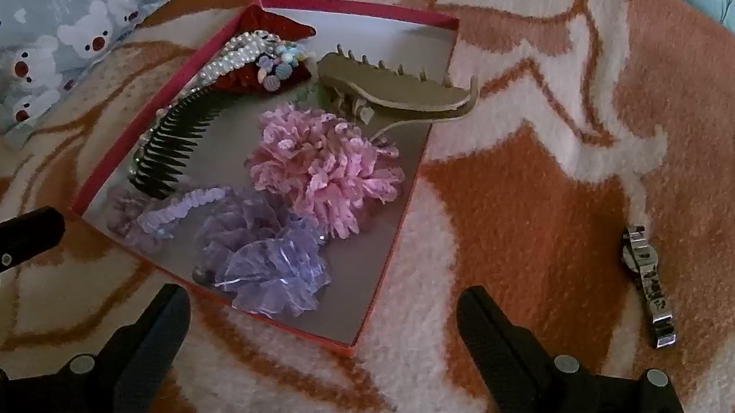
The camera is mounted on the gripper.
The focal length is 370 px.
The real-world width of the pink pompom near (314, 158) is close to eight centimetres.
The distance from the camera to the pink pompom near (314, 158) comes out to twenty centimetres.
The 3D distance between the pink pompom near (314, 158) and the bear-print pillow near (36, 2) comes to thirty-seven centimetres.
